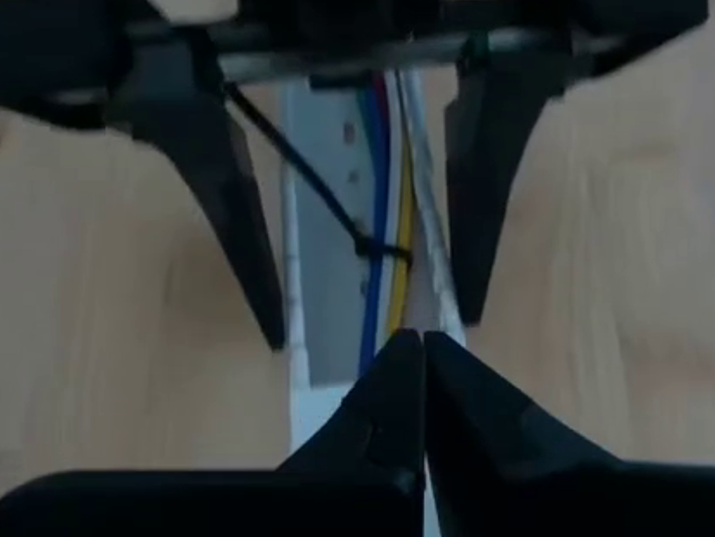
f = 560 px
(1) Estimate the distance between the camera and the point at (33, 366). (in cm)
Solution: about 20.9 cm
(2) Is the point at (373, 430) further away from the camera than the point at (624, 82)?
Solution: no
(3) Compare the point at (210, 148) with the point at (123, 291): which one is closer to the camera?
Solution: the point at (210, 148)
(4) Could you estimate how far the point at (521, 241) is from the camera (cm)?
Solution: about 22.5 cm
